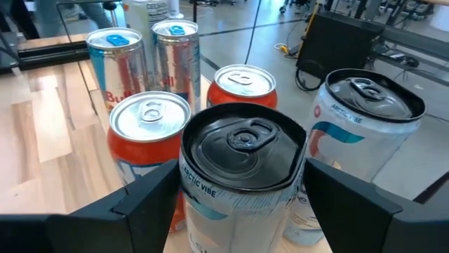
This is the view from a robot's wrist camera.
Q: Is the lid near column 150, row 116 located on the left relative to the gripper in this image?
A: yes
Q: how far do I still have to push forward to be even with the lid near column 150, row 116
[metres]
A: roughly 0.053 metres
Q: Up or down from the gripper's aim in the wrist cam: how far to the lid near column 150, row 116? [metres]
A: up by 0.009 metres
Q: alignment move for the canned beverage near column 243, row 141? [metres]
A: left by 0.002 metres, up by 0.019 metres
